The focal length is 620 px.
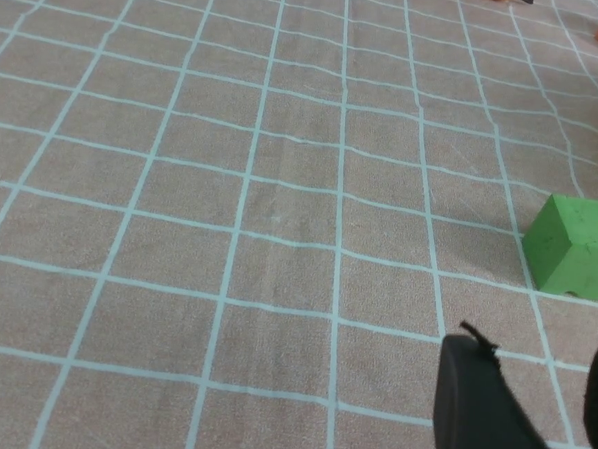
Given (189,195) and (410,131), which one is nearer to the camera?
(189,195)

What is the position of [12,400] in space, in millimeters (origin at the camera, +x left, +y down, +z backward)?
(90, 55, -196)

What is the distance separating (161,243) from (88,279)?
3.4 cm

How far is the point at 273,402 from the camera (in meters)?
0.22

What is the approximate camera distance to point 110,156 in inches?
11.36

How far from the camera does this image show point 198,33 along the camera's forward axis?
38.8 centimetres

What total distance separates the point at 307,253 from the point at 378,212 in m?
0.05

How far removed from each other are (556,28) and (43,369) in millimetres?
460

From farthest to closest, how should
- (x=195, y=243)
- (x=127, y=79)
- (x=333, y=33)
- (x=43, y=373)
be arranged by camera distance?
(x=333, y=33), (x=127, y=79), (x=195, y=243), (x=43, y=373)

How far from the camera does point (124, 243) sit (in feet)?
0.83

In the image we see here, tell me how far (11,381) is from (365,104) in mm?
246

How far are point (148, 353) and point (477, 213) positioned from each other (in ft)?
0.59

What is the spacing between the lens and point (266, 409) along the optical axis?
0.21m

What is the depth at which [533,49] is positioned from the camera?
0.47m

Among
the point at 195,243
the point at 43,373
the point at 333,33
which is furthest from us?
the point at 333,33

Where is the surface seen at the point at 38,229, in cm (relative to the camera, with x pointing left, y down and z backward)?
(10.3, 0.2, -24.8)

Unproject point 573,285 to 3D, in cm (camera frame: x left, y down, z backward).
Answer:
(-12.3, 2.7, -28.1)

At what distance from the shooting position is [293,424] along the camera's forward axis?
0.696 ft

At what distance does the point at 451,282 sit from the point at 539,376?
0.05 meters

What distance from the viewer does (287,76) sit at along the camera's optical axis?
1.231 ft

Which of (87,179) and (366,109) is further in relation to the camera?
(366,109)

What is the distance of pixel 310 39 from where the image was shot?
414 mm

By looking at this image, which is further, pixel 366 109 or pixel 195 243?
pixel 366 109
